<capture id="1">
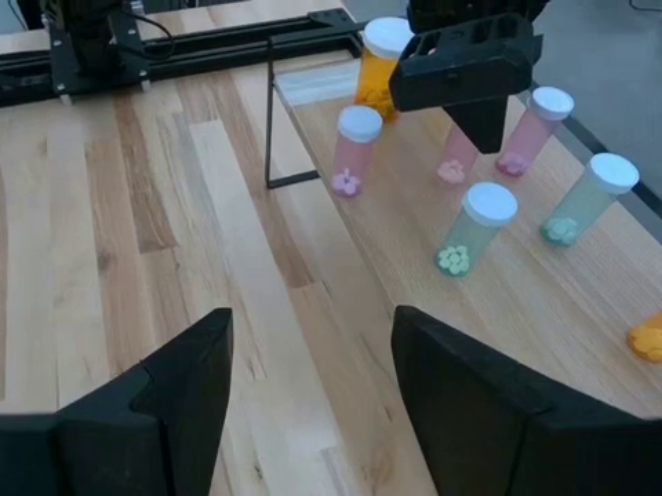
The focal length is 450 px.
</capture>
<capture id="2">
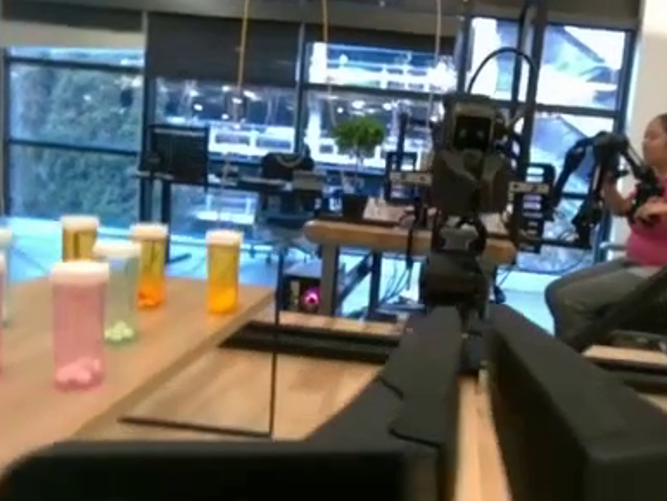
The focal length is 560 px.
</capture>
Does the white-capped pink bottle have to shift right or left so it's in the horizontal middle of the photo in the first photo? Left
